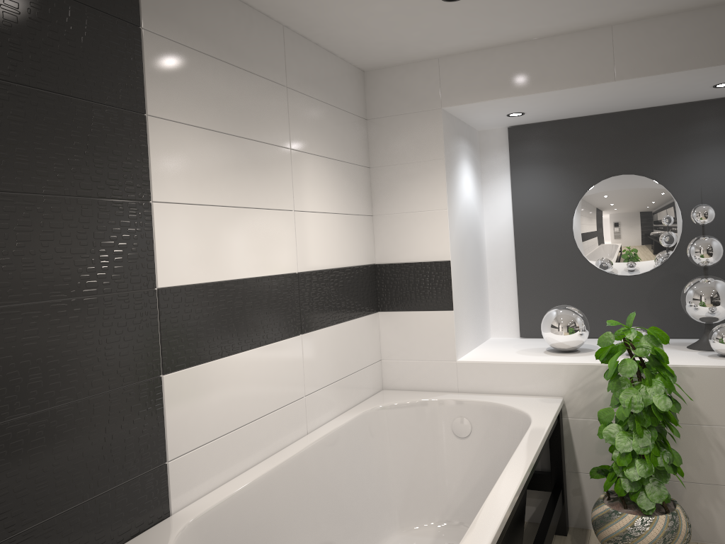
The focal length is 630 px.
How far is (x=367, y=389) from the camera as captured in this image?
3448 mm

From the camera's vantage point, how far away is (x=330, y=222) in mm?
3152

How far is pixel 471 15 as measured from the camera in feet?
9.41

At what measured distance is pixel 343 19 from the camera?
2819mm

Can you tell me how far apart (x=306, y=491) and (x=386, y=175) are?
5.88 ft

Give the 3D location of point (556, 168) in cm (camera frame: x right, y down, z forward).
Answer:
(124, -53, 401)

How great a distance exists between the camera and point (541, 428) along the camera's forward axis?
8.90 feet

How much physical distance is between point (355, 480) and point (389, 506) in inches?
13.6

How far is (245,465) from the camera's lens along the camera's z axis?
240 cm

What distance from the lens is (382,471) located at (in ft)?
10.5

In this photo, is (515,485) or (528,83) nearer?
(515,485)

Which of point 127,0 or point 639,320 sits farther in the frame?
point 639,320

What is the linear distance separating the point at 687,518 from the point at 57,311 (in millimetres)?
2690

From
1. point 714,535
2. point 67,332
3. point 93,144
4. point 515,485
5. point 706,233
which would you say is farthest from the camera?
point 706,233

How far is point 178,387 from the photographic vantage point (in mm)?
2083

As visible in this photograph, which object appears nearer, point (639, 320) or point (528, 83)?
point (528, 83)

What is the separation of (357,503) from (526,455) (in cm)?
97

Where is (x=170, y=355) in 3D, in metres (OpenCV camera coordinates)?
(-0.63, 0.34, 2.06)

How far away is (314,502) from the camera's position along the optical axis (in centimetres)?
263

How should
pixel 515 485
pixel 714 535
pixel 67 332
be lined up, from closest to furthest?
pixel 67 332, pixel 515 485, pixel 714 535

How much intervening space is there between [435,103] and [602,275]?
1.52 metres

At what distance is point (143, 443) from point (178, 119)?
3.50 feet

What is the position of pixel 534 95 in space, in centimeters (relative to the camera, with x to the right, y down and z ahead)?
(91, -82, 330)
